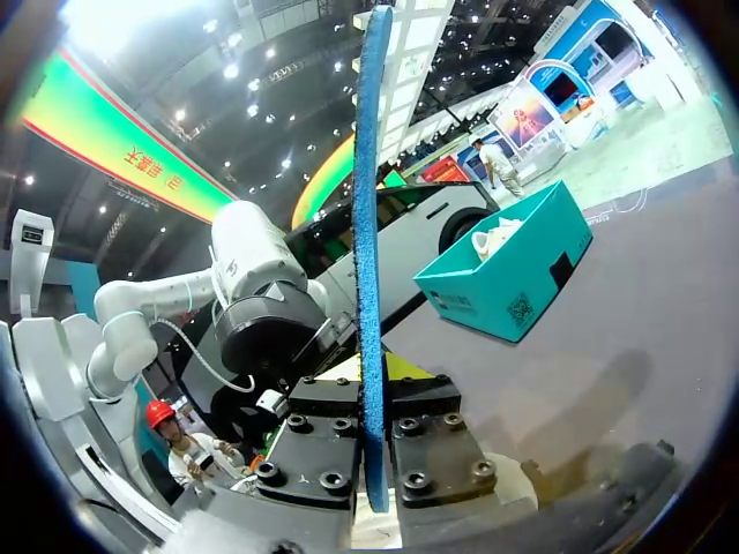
point (320, 344) depth estimate ... 0.19 meters
point (532, 331) depth ... 0.31 meters
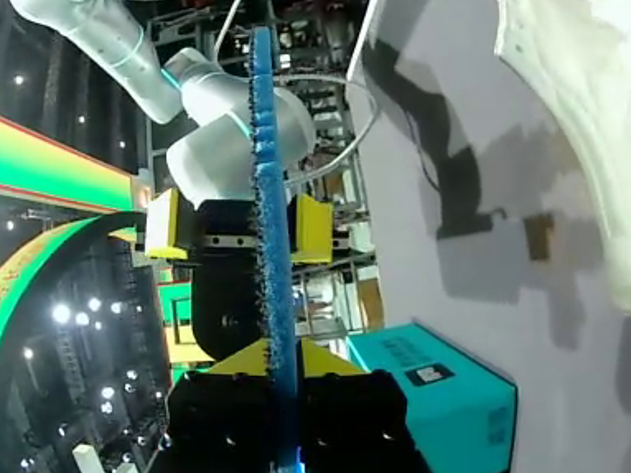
point (444, 58) depth estimate ... 0.37 meters
point (424, 417) depth ... 0.31 meters
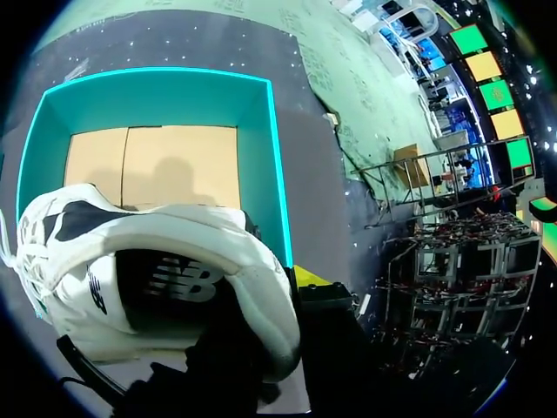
point (240, 186) depth estimate ... 0.31 meters
point (268, 131) depth ... 0.21 meters
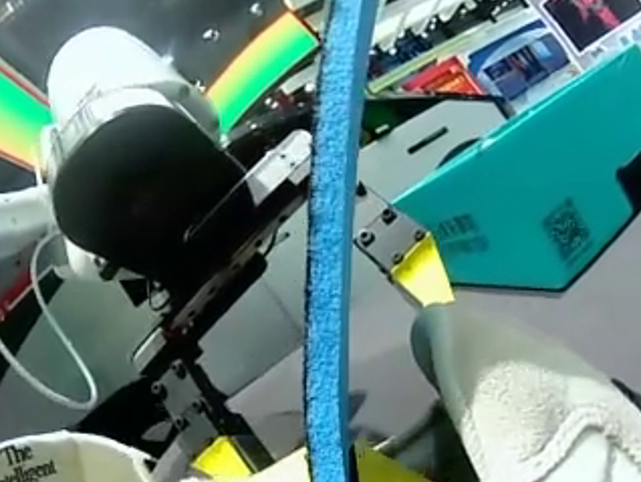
point (510, 57) depth estimate ... 6.37 meters
point (23, 160) depth ... 5.03 meters
